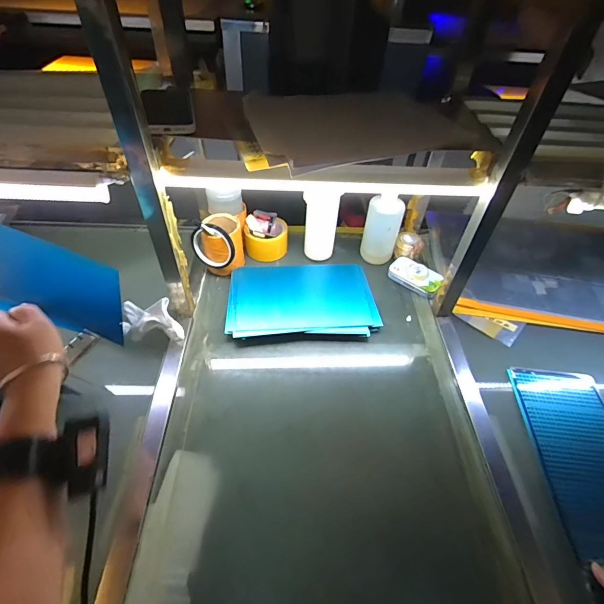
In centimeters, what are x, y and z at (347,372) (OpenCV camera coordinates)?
(7.8, 12.1, 61.5)

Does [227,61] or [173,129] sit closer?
[173,129]

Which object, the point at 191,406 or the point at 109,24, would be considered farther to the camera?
the point at 191,406

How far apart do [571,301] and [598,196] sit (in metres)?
0.35

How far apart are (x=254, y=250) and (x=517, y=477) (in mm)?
619

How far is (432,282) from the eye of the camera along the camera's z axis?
29.81 inches

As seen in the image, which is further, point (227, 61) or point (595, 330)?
point (227, 61)

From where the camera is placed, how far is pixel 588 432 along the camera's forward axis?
578 millimetres

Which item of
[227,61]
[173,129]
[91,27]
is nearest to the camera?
[91,27]

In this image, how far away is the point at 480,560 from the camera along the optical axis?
1.503ft

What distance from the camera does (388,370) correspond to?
0.62 m

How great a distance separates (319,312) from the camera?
2.299 ft

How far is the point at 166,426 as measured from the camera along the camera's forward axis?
0.54 m

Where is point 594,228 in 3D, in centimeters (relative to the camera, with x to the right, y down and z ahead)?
(72.1, -18.1, 88.4)

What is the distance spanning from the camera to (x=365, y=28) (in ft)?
5.42

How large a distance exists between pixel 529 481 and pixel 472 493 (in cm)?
8.6

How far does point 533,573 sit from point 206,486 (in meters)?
0.42

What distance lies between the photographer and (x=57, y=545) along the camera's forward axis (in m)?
0.30

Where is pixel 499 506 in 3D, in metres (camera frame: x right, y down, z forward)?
(0.271, 0.282, 0.494)

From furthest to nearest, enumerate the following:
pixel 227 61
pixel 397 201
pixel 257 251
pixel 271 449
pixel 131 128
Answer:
pixel 227 61 → pixel 257 251 → pixel 397 201 → pixel 271 449 → pixel 131 128

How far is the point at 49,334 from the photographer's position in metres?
0.38

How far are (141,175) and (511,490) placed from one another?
0.67 metres

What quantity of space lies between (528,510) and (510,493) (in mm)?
26
